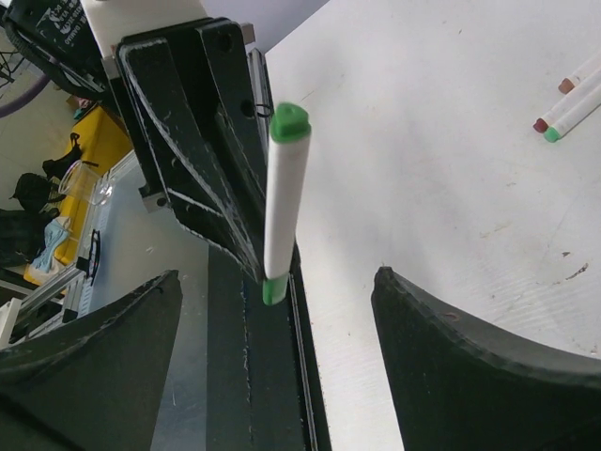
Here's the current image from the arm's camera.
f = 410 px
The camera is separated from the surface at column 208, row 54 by 7.6 in.
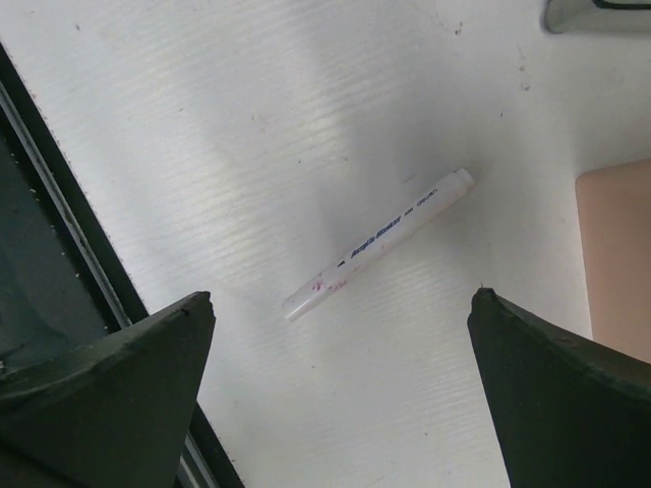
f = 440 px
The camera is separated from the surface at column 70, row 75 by 9.1 in.
